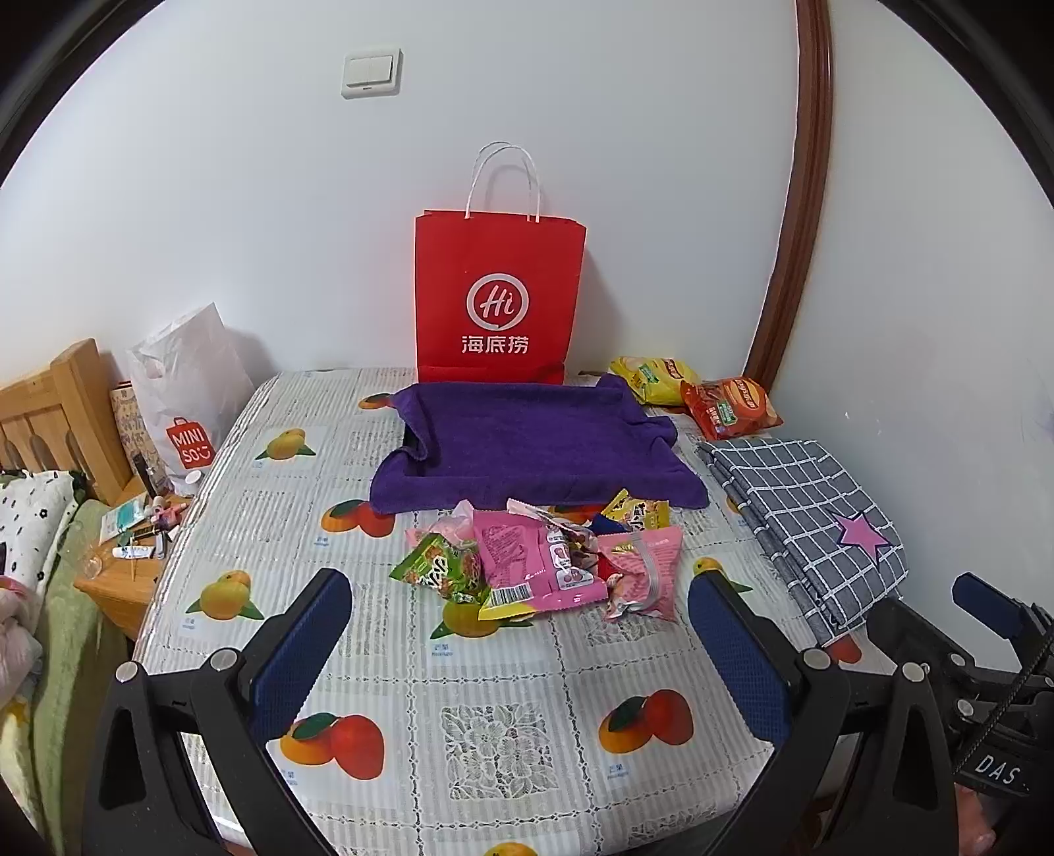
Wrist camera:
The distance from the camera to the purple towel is 0.52m.
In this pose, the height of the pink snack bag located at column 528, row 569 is 0.06m.
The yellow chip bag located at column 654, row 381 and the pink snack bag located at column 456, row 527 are 0.42m apart.
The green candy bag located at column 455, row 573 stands 0.06m high.
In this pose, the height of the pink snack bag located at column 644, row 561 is 0.07m.
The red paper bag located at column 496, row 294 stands 0.26m high.
